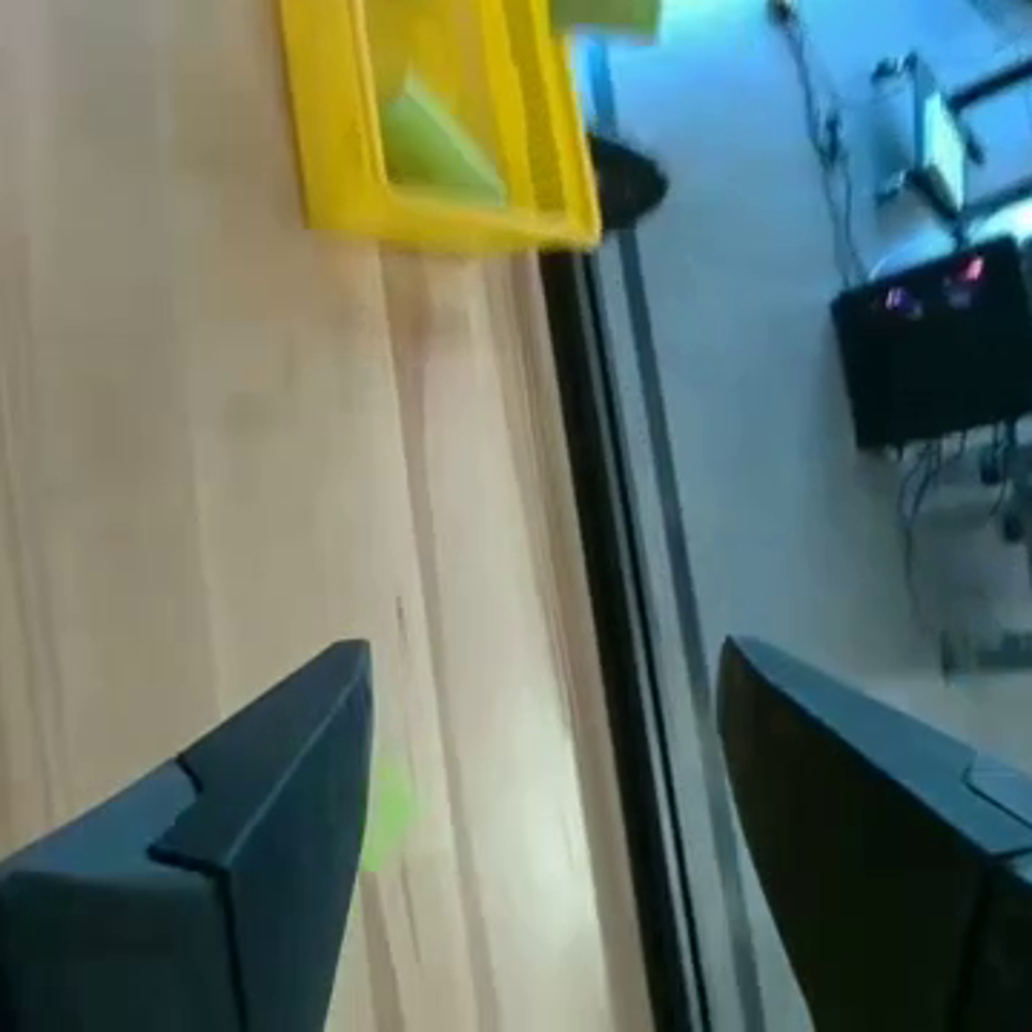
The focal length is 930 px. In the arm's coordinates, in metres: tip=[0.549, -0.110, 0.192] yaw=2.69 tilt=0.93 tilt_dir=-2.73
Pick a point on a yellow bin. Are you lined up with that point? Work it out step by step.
Yellow bin: pixel (480, 47)
Where the gripper would land, going straight down: (34, 743)
Offset right in the image ≈ 0.137 m
Offset up in the image ≈ 0.300 m
Image right, in the arm's axes = (cos(yaw), sin(yaw)) = (cos(2.69), sin(2.69)) = (-0.900, 0.436)
Image up, in the arm's axes = (-sin(yaw), cos(yaw)) = (-0.436, -0.900)
Move = offset right · image right + offset up · image up = 0.137 · (-0.900, 0.436) + 0.300 · (-0.436, -0.900) = (-0.254, -0.210) m
New position = tip + move = (0.549, -0.110) + (-0.254, -0.210) = (0.295, -0.320) m
Distance to move = √((-0.254)² + (-0.210)²) = 0.330 m
Lined up (within 0.02 m)? 0.330 ≥ 0.02, so no
